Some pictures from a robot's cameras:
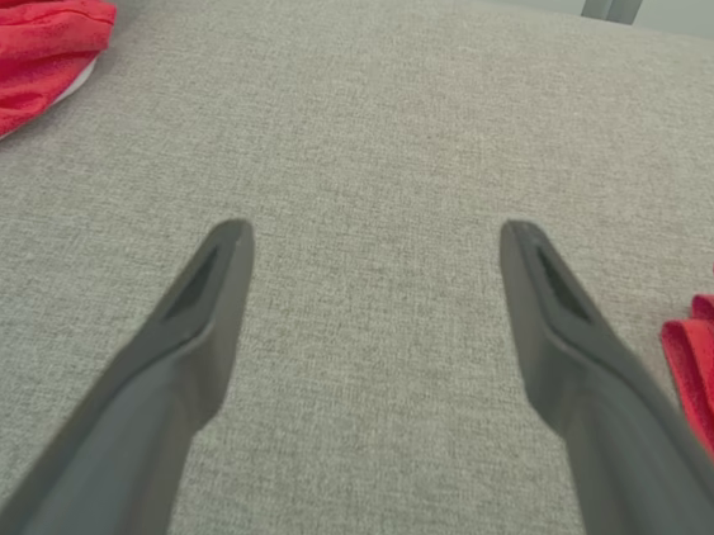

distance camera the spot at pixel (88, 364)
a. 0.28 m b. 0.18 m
b
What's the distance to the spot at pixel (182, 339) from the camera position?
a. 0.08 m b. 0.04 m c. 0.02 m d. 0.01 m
a
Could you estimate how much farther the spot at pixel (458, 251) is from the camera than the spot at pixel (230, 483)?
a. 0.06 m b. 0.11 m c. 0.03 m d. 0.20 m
a
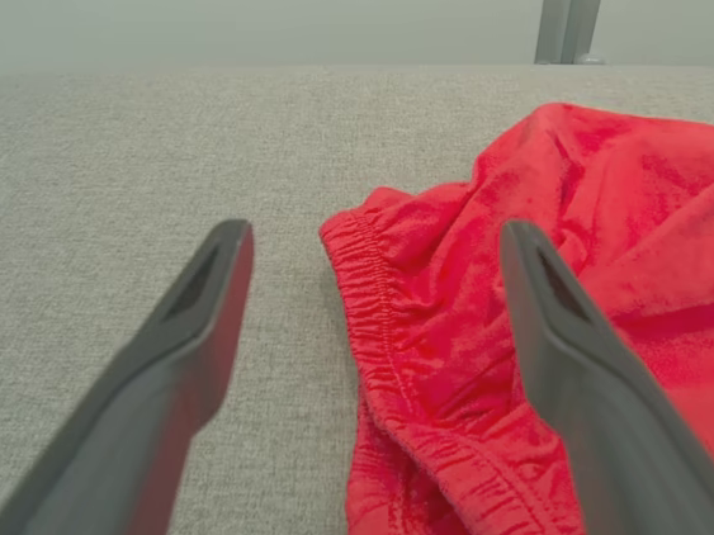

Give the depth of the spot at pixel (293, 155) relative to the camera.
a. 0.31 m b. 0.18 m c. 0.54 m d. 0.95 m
a
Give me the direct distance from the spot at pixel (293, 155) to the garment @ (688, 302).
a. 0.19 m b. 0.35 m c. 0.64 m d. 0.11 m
a
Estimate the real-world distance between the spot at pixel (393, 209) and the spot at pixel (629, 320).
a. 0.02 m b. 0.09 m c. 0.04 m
b
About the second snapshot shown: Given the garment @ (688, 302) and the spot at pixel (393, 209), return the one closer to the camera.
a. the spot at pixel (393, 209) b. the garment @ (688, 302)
b
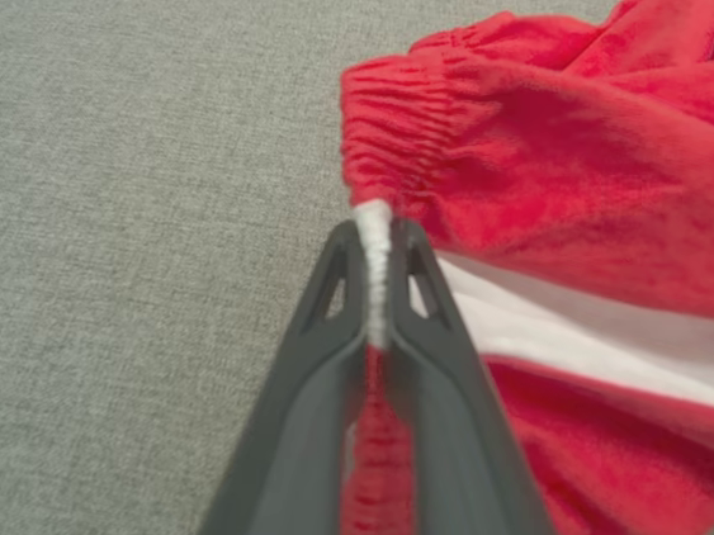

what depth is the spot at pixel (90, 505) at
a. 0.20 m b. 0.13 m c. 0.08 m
b
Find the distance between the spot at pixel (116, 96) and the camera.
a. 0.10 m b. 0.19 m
b
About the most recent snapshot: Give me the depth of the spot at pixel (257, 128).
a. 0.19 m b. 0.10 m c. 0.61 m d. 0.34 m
a
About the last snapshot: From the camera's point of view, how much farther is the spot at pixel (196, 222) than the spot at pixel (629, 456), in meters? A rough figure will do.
0.04 m
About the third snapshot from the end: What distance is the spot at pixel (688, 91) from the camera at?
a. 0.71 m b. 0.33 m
b
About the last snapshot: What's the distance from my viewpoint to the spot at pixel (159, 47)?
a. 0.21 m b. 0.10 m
a
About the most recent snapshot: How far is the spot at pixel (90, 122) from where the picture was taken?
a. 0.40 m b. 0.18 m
b
